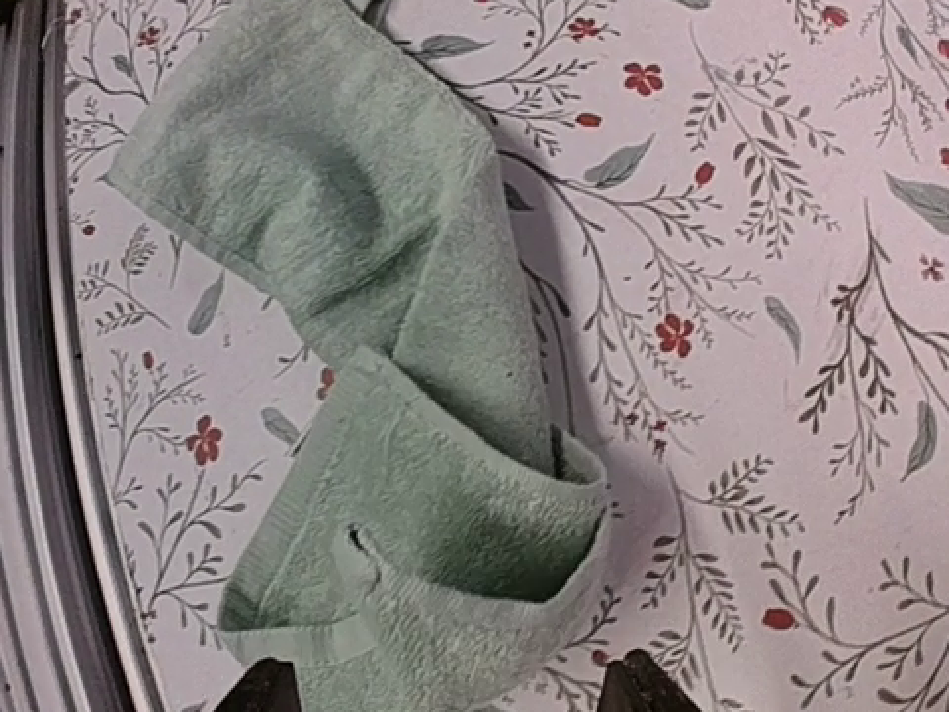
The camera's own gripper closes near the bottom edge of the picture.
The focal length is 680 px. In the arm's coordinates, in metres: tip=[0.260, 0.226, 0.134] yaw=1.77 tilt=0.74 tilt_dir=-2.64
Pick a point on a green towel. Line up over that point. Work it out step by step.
Green towel: at (313, 97)
Spot straight below the gripper: (521, 620)
Gap right in the picture ≈ -0.085 m
Gap up in the picture ≈ 0.197 m
Picture right, in the arm's axes = (cos(yaw), sin(yaw)) = (cos(1.77), sin(1.77)) = (-0.198, 0.980)
Picture up, in the arm's axes = (-sin(yaw), cos(yaw)) = (-0.980, -0.198)
Move = gap right × picture right + gap up × picture up = -0.085 × (-0.198, 0.980) + 0.197 × (-0.980, -0.198) = (-0.176, -0.122) m
Target = tip + move = (0.260, 0.226) + (-0.176, -0.122) = (0.084, 0.104) m
Distance to move = √((-0.176)² + (-0.122)²) = 0.214 m
Lined up already (within 0.02 m)? 0.214 ≥ 0.02, so no
